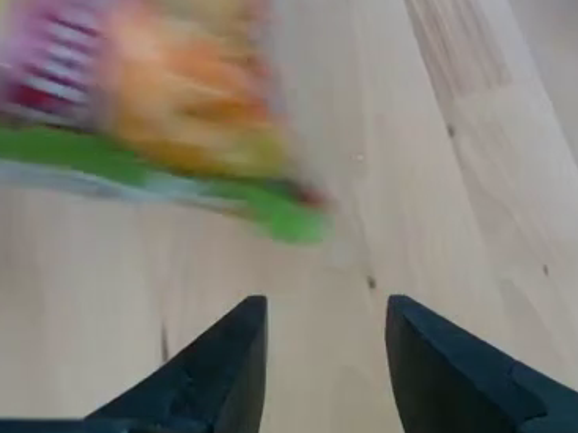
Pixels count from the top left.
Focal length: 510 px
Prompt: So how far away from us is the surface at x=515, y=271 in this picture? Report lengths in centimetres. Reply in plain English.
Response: The z-distance from the camera to the surface at x=515, y=271 is 21 cm.

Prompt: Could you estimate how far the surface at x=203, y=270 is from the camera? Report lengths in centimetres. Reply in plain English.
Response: From the viewpoint of this photo, the surface at x=203, y=270 is 22 cm away.

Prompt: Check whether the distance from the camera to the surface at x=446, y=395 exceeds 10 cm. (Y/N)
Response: N

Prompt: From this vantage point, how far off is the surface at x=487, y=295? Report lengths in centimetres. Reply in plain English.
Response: The estimated depth of the surface at x=487, y=295 from the camera is 21 cm.

